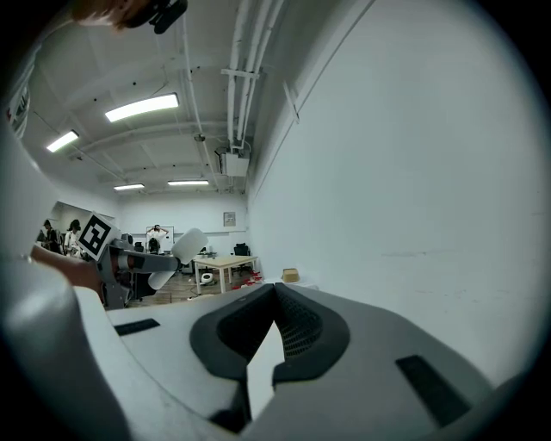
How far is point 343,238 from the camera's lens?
23.37 inches

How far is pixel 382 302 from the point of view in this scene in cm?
35.9

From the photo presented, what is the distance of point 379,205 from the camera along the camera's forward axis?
0.406 metres

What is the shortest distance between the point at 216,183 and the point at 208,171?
1.659 ft

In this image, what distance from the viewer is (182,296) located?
2.262m

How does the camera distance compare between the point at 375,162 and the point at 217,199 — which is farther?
the point at 217,199

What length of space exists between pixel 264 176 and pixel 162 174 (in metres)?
4.168

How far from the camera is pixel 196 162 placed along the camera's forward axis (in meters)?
3.498

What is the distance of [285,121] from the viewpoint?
4.027ft

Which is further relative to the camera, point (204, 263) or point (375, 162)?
point (204, 263)

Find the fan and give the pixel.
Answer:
[188,245]

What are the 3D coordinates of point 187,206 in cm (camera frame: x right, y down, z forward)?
(-350.5, -53.5, 471.1)

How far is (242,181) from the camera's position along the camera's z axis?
4.623m

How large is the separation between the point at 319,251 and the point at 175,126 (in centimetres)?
354.1

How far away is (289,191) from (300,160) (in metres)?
0.326

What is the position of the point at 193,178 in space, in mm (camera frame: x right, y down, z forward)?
(-2884, -1468, 4136)

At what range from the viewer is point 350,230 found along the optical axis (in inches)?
21.62

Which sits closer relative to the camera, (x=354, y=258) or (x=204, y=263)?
(x=354, y=258)
